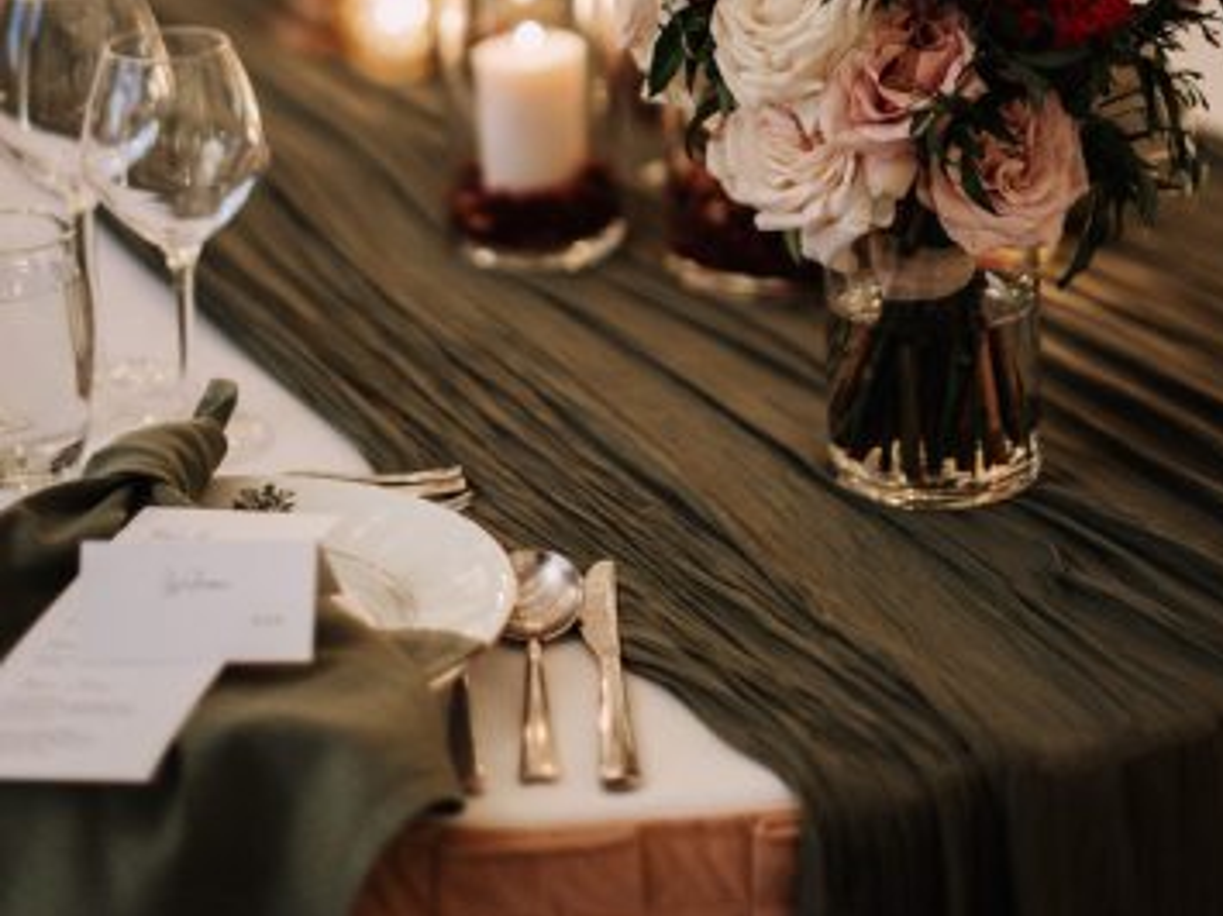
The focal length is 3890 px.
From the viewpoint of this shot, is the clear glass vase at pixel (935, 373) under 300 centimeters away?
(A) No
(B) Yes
B
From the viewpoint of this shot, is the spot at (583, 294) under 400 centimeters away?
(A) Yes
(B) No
A
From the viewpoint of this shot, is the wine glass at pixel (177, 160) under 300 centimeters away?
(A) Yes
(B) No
A
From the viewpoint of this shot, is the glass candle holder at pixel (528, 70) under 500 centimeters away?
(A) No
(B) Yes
B
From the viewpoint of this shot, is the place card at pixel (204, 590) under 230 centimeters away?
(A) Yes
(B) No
A
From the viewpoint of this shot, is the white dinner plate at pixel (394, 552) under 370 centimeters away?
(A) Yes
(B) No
A
